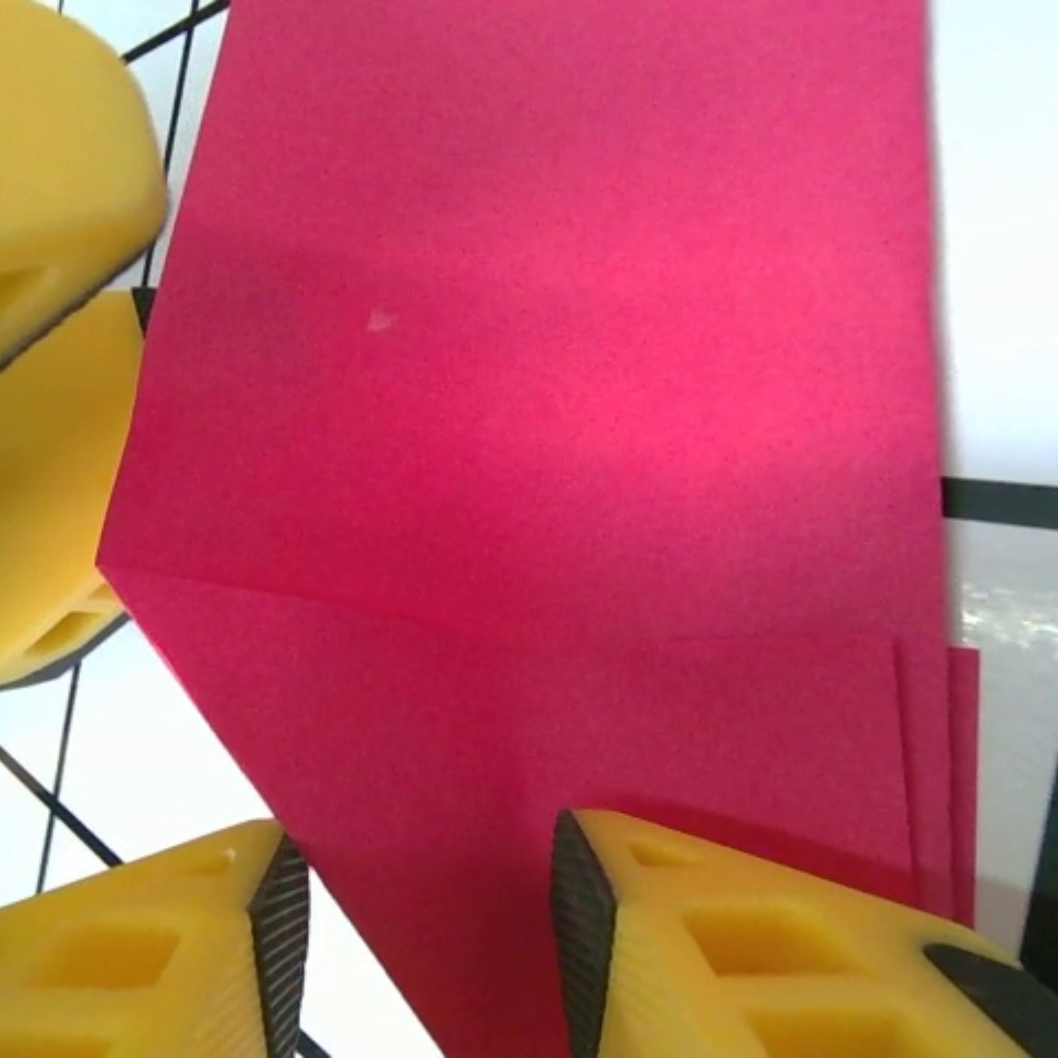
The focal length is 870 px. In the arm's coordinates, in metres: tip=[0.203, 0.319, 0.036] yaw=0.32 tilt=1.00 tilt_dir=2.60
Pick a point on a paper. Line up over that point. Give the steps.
Paper: pixel (589, 441)
Where the gripper would land: (494, 850)
Offset right in the image: about 0.011 m
Offset up in the image: about 0.049 m
Image right, in the arm's axes = (cos(yaw), sin(yaw)) = (cos(0.32), sin(0.32)) = (0.949, 0.315)
Image up, in the arm's axes = (-sin(yaw), cos(yaw)) = (-0.315, 0.949)
Move = offset right * image right + offset up * image up = 0.011 * (0.949, 0.315) + 0.049 * (-0.315, 0.949) = (-0.005, 0.050) m
Goal = tip + move = (0.203, 0.319) + (-0.005, 0.050) = (0.198, 0.369) m
Distance to move = sqrt((-0.005)^2 + 0.050^2) = 0.050 m
Lined up before the move (within 0.02 m)? 0.050 >= 0.02, so no
